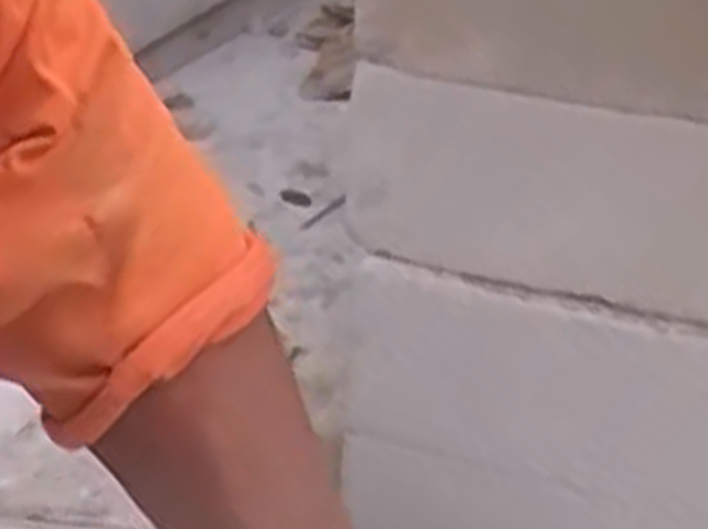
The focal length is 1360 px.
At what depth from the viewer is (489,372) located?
26.94 inches

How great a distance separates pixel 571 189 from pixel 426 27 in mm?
100

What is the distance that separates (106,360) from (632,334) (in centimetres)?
34.3

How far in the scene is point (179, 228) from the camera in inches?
14.85

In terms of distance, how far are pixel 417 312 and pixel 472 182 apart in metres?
0.077

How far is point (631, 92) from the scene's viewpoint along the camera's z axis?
60.1 centimetres

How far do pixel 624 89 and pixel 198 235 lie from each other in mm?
282

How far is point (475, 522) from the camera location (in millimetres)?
709

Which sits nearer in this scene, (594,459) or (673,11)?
(673,11)

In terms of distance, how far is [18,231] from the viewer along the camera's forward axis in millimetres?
357

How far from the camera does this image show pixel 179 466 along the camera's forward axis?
1.291 feet

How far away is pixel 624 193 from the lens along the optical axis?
0.622m

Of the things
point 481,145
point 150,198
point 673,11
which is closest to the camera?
point 150,198

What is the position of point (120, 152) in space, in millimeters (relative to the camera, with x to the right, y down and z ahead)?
(-64, -31, 371)

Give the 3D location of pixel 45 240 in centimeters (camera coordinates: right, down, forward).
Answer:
(-8.3, -0.6, 36.0)

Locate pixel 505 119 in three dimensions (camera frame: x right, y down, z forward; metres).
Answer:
(0.070, -0.067, 0.626)

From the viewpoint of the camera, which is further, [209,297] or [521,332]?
[521,332]

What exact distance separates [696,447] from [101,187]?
1.286 ft

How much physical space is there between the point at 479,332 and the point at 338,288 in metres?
0.076

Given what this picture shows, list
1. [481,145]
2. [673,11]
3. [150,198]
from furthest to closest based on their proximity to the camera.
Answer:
[481,145]
[673,11]
[150,198]

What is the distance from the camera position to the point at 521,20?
60.7 cm

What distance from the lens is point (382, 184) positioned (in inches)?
26.43

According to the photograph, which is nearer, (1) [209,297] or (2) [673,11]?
(1) [209,297]
